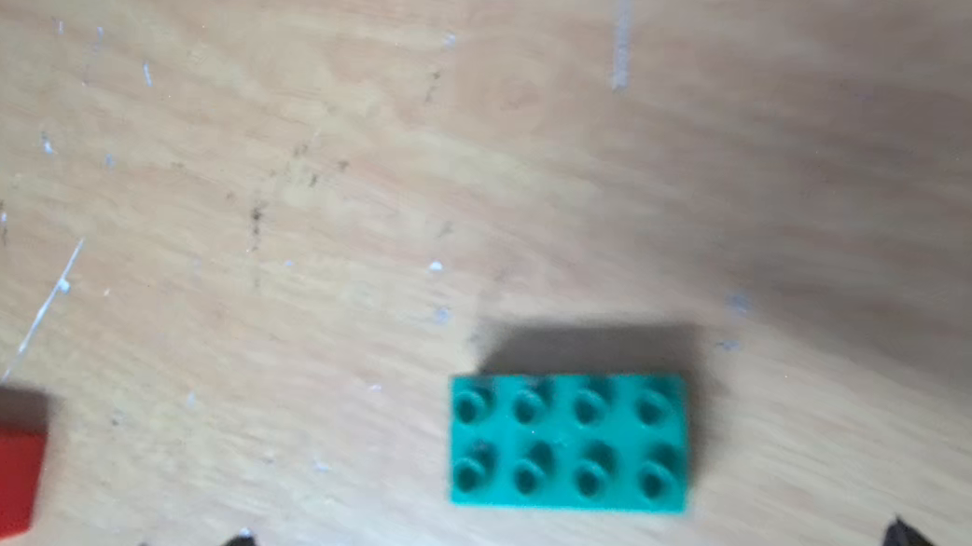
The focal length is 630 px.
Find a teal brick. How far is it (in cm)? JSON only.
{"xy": [568, 442], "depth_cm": 16.0}
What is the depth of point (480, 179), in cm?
19.7
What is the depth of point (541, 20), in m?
0.20
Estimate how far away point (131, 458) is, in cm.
21.2
